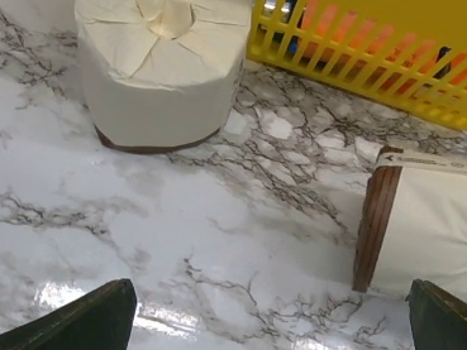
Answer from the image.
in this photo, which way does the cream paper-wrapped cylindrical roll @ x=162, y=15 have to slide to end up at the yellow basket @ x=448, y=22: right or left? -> right
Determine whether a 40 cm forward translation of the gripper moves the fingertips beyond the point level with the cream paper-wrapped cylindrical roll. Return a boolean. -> true
